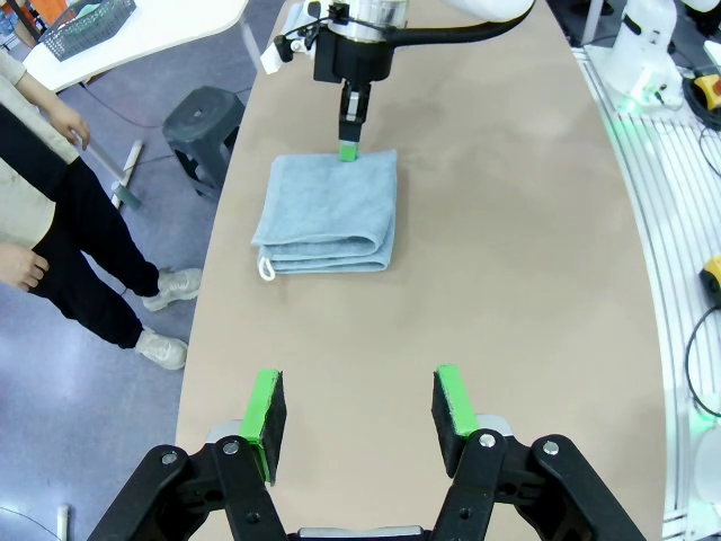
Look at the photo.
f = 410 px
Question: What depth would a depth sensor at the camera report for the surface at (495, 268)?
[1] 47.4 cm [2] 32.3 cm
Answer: 1

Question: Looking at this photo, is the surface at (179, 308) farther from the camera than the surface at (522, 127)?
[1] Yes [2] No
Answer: 1

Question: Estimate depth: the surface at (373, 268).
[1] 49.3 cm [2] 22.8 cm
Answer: 1

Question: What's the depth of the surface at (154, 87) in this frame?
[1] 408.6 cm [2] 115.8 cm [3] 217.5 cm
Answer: 3

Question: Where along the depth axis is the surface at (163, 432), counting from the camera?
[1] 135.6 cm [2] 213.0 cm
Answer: 1

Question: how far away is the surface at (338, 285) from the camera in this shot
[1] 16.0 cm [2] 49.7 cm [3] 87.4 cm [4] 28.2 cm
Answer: 2

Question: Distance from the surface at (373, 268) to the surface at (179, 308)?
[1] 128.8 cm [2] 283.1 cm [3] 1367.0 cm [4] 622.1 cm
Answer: 1

